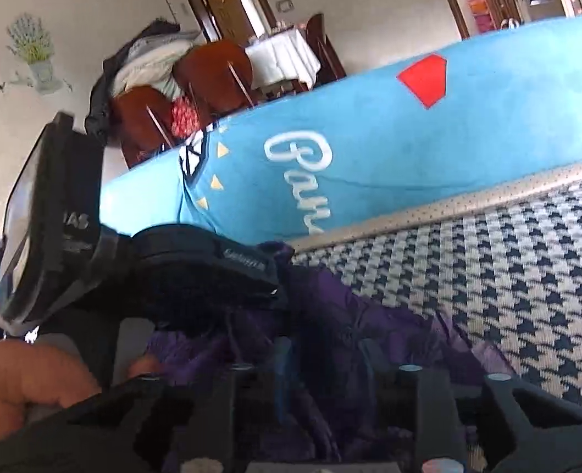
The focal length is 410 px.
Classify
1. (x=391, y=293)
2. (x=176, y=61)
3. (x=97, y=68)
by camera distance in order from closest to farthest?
(x=391, y=293) < (x=176, y=61) < (x=97, y=68)

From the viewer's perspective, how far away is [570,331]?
223 millimetres

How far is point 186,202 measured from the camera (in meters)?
0.573

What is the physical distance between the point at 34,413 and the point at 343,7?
4213 mm

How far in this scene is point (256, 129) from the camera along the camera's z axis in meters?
0.515

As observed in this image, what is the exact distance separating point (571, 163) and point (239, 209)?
0.416 meters

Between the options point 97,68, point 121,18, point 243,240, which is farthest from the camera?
point 121,18

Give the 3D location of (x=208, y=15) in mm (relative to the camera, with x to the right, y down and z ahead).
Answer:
(-949, -2438, 4000)

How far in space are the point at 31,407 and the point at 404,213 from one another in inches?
15.92

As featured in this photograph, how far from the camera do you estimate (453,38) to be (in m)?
3.483

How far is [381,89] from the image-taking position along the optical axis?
0.443 m

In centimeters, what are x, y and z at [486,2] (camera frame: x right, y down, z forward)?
(209.0, -261.7, 359.8)

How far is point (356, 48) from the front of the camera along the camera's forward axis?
3.735 metres

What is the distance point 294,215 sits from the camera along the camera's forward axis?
519mm

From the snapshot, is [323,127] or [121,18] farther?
[121,18]

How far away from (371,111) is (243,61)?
54.00 inches

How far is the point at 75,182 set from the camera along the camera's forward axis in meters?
0.156

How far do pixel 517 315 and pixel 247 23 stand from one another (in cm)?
446.6

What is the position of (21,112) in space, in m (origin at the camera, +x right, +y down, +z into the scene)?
(-1.189, -0.550, 1.451)

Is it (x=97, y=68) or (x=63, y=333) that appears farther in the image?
(x=97, y=68)

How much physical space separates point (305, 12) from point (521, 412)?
170.36 inches

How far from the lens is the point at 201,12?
396.4 centimetres

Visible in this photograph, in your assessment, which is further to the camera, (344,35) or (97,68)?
(344,35)
